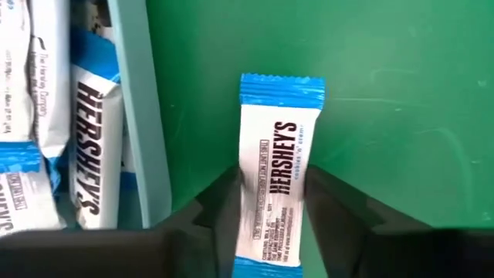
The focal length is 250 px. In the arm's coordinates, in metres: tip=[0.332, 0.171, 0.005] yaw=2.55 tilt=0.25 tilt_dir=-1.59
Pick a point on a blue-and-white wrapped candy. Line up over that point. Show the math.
Blue-and-white wrapped candy: pixel (278, 177)
Spot straight below the gripper: (269, 181)
Error right in the picture ≈ 0.004 m
Error up in the picture ≈ 0.004 m
Picture right, in the arm's axes = (cos(yaw), sin(yaw)) = (cos(2.55), sin(2.55)) = (-0.830, 0.558)
Picture up, in the arm's axes = (-sin(yaw), cos(yaw)) = (-0.558, -0.830)
Move = error right * picture right + error up * picture up = 0.004 * (-0.830, 0.558) + 0.004 * (-0.558, -0.830) = (-0.006, -0.001) m
Target = tip + move = (0.332, 0.171) + (-0.006, -0.001) = (0.326, 0.170) m
Length of the move = sqrt((-0.006)^2 + (-0.001)^2) = 0.006 m
Lined up before the move (within 0.02 m)? 0.006 < 0.02, so yes
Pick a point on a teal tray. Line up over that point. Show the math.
Teal tray: pixel (139, 116)
Spot straight below the gripper: (269, 181)
Error right in the picture ≈ -0.042 m
Error up in the picture ≈ 0.030 m
Picture right, in the arm's axes = (cos(yaw), sin(yaw)) = (cos(2.55), sin(2.55)) = (-0.830, 0.558)
Picture up, in the arm's axes = (-sin(yaw), cos(yaw)) = (-0.558, -0.830)
Move = error right * picture right + error up * picture up = -0.042 * (-0.830, 0.558) + 0.030 * (-0.558, -0.830) = (0.018, -0.048) m
Target = tip + move = (0.332, 0.171) + (0.018, -0.048) = (0.350, 0.123) m
Length of the move = sqrt(0.018^2 + (-0.048)^2) = 0.051 m
Lined up before the move (within 0.02 m)? 0.051 >= 0.02, so no
